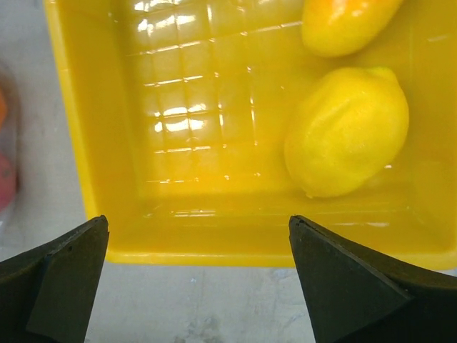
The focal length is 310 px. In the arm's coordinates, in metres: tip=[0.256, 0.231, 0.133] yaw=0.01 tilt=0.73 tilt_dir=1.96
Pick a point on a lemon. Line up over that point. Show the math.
Lemon: pixel (348, 128)
Spot straight below the gripper: (243, 188)
Error right in the picture ≈ 0.069 m
Error up in the picture ≈ 0.049 m
Picture right, in the arm's axes = (cos(yaw), sin(yaw)) = (cos(0.01), sin(0.01)) = (1.000, 0.010)
Picture up, in the arm's axes = (-sin(yaw), cos(yaw)) = (-0.010, 1.000)
Move = error right * picture right + error up * picture up = 0.069 * (1.000, 0.010) + 0.049 * (-0.010, 1.000) = (0.069, 0.050) m
Goal = tip + move = (0.256, 0.231) + (0.069, 0.050) = (0.325, 0.281) m
Distance to move = sqrt(0.069^2 + 0.050^2) = 0.085 m
Already lined up (within 0.02 m)? 0.085 >= 0.02, so no
